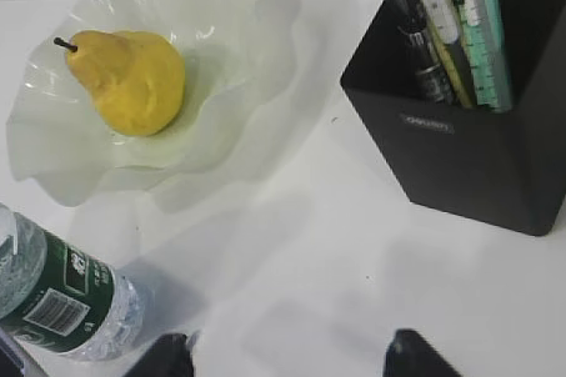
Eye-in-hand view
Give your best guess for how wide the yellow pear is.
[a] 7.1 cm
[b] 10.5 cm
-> a
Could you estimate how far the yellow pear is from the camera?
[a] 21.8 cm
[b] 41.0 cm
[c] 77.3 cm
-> b
